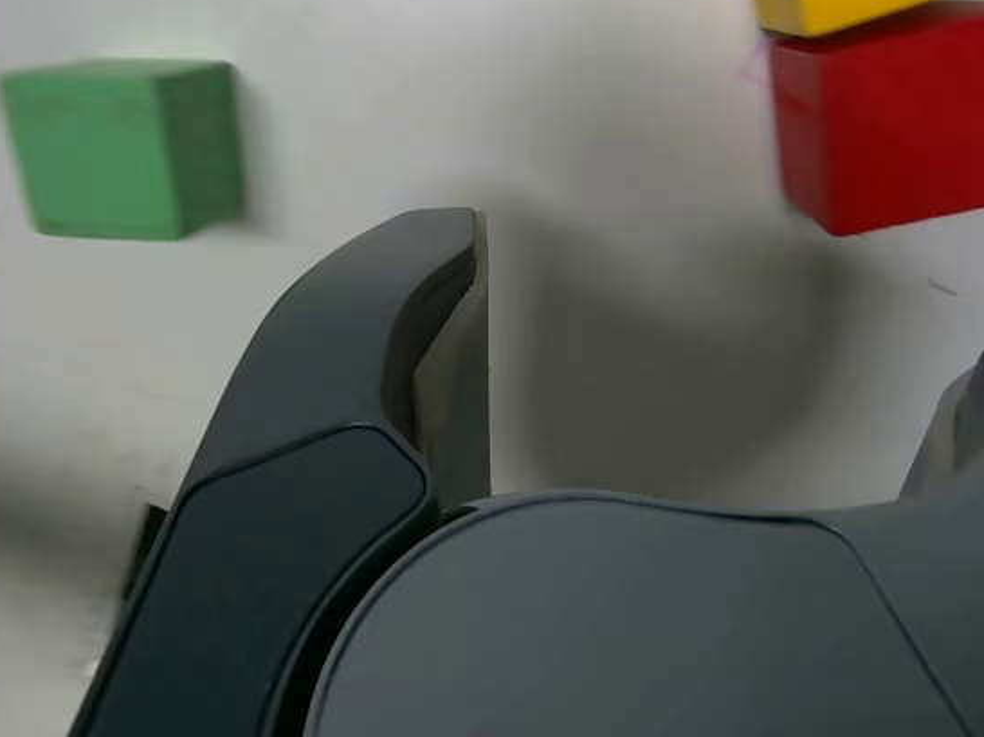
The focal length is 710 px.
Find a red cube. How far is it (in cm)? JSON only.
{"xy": [902, 110], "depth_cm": 14.8}
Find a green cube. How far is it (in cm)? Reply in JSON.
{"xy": [125, 143], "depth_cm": 16.8}
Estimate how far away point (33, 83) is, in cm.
16.5
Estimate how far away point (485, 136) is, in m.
0.191
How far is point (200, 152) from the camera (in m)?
0.182
